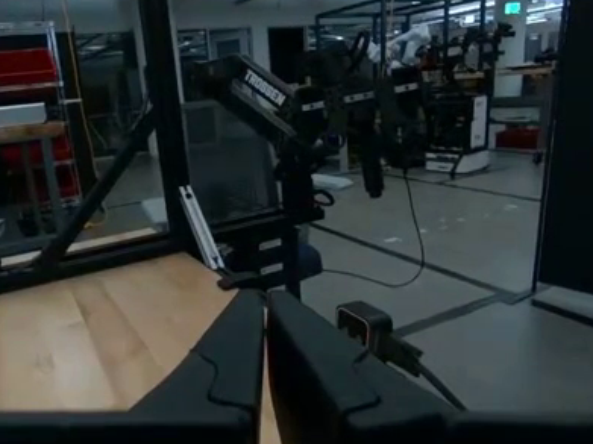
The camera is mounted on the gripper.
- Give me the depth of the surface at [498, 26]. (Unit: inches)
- 191.8 in.
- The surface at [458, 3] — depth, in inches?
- 195.5 in.
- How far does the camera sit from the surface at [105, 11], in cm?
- 416.1 cm.
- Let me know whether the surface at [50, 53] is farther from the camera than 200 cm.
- Yes.
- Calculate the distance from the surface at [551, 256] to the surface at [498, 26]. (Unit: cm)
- 328.9 cm.
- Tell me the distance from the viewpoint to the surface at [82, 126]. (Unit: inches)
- 140.5 in.
